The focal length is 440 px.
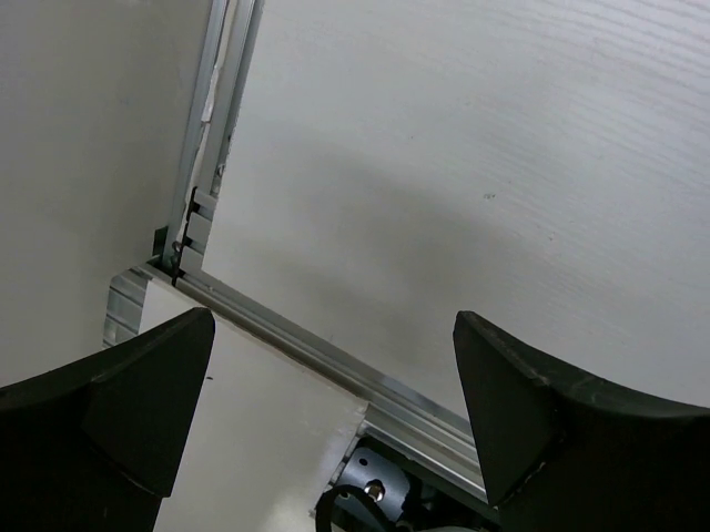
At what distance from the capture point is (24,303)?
27.5 cm

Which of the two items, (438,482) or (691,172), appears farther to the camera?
(438,482)

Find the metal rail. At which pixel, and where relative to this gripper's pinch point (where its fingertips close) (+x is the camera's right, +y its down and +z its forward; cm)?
[301,345], offset (-2.7, 3.6, 15.7)

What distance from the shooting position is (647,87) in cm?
18.9

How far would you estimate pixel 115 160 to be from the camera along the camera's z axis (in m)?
0.278

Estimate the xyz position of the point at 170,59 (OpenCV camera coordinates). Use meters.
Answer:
(-0.110, -0.132, 0.270)

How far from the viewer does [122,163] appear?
0.283m

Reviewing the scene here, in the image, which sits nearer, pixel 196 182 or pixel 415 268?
pixel 415 268

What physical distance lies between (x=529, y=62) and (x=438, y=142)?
0.179 ft

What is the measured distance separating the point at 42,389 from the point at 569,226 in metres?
0.222

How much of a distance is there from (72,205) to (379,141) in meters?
0.194

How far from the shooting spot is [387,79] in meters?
0.226

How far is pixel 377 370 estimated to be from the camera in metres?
0.289

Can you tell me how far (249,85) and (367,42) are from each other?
0.245 feet

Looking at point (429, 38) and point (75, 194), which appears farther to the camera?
point (75, 194)

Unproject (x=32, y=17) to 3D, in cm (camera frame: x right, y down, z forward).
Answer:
(-14.4, -11.7, 19.9)

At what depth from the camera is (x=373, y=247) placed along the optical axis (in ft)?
0.851

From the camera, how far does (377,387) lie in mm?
295
